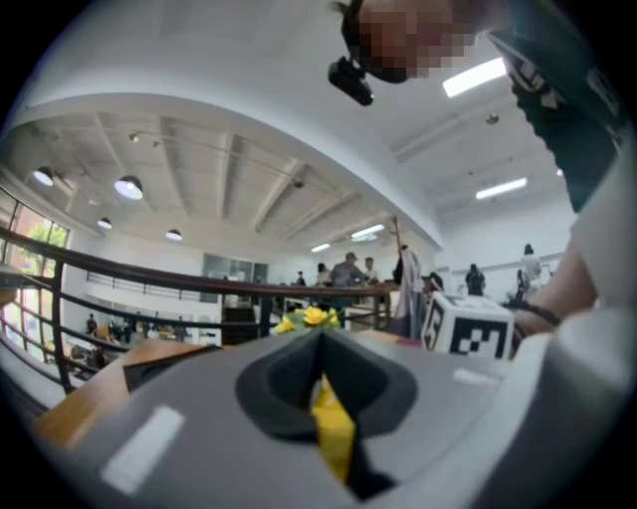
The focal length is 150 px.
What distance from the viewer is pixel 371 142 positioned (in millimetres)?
2004

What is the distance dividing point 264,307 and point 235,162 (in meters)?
3.869

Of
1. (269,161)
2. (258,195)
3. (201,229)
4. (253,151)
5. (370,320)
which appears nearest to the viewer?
(370,320)

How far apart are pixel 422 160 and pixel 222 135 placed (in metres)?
4.274

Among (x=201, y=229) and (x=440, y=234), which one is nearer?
(x=440, y=234)

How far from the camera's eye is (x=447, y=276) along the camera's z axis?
3687 millimetres

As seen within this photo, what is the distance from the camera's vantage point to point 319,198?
4389 millimetres

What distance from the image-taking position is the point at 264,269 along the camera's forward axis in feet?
22.354

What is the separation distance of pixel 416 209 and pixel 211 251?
701.1cm

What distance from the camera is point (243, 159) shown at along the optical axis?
298.6 cm

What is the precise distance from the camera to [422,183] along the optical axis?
318.8 cm

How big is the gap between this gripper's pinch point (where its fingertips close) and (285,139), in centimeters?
148.0

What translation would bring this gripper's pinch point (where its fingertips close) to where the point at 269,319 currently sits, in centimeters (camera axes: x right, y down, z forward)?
(-29.0, 31.2, 66.4)

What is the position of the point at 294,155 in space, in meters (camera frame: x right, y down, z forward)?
(-0.248, -0.952, 1.280)

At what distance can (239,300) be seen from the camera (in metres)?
6.981

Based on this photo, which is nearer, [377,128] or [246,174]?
[377,128]

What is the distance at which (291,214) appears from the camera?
5363 millimetres

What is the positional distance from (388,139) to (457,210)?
3396mm

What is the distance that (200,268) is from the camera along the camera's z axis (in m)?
5.100

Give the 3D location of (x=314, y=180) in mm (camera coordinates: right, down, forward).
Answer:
(-155, -1924, 3659)

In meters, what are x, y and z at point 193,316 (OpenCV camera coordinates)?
(-4.918, 2.434, 4.577)

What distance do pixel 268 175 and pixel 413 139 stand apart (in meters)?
3.468

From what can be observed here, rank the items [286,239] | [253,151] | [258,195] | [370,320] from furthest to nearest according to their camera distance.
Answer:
[286,239] → [258,195] → [253,151] → [370,320]

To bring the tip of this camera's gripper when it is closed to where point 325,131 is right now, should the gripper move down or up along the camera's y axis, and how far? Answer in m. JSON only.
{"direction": "up", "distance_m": 1.409}

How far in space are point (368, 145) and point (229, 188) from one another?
13.429 feet

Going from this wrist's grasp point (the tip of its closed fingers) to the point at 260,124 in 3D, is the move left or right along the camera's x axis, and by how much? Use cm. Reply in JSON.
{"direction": "left", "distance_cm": 48.9}

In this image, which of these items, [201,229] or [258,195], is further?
[201,229]
